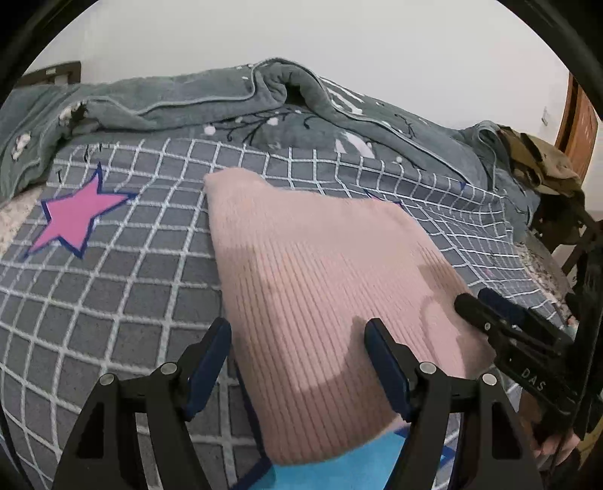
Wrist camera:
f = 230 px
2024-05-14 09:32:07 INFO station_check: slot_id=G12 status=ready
What's the difference between how far the surface at (472, 152) is and how far the surface at (461, 395) is from the camera? (Unit: m) Round it. Answer in a sentence.
Answer: The camera's distance to the surface at (472, 152) is greater than its distance to the surface at (461, 395) by 0.43 metres.
What's the depth of the pink ribbed sweater at (324, 294) in this frame? (Unit: m) Round it. Answer in a sentence.
Answer: Looking through the camera, the pink ribbed sweater at (324, 294) is about 0.14 metres away.
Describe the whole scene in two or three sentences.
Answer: A pink ribbed knit garment rests on a bed covered in a grey sheet with a white grid pattern and star prints. A grey-green patterned blanket is bunched up at the far side, in front of a plain white wall. Black gripper fingers reach in from the bottom, and another black gripper is at the right with part of a hand near it.
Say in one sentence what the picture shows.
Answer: A folded pink ribbed knit garment lies on a bed with a grey grid-patterned sheet, with black gripper fingers around it.
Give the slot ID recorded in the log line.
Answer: G12
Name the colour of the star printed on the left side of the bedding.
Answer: Pink with a dark blue outline
